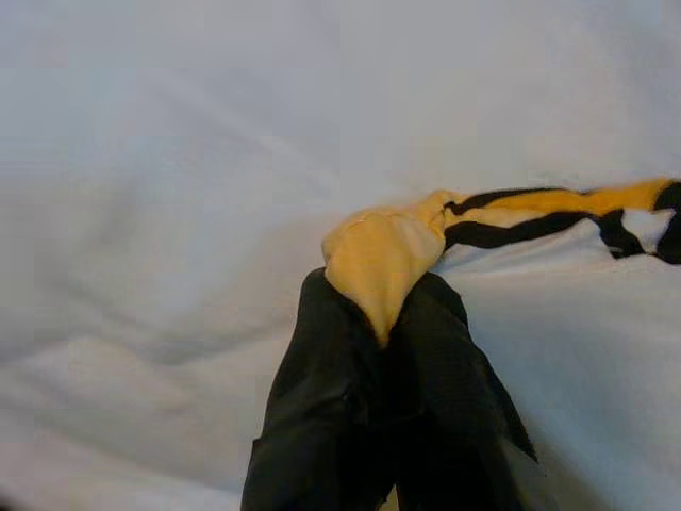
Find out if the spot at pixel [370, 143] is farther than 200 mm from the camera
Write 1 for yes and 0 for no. 0
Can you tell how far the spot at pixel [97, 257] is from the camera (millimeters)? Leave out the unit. 121
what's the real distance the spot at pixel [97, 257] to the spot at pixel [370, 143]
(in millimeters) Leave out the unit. 82
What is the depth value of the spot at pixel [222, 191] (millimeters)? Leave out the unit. 119
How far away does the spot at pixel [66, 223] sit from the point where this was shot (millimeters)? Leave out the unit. 122
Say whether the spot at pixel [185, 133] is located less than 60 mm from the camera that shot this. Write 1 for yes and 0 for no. 0
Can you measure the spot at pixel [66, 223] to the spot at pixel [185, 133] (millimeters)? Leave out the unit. 42
